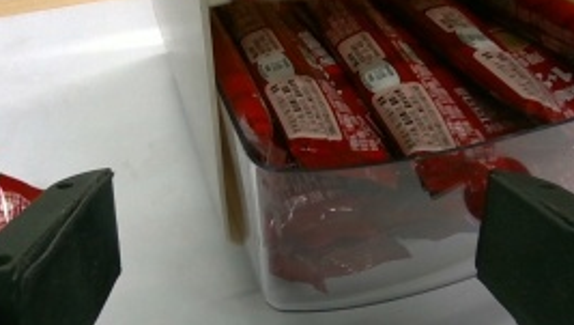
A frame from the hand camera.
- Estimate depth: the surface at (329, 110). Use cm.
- The range from the camera to the surface at (329, 110) is 12.6 centimetres.
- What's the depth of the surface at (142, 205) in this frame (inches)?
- The surface at (142, 205) is at a depth of 7.4 inches.
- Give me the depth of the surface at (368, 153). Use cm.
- The range from the camera to the surface at (368, 153) is 11.3 centimetres.
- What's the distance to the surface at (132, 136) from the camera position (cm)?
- From the lens, the surface at (132, 136) is about 21.6 centimetres away.
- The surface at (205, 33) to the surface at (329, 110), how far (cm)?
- The 3D distance between the surface at (205, 33) and the surface at (329, 110) comes to 4.3 centimetres.
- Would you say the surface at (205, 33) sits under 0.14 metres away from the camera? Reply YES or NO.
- YES.
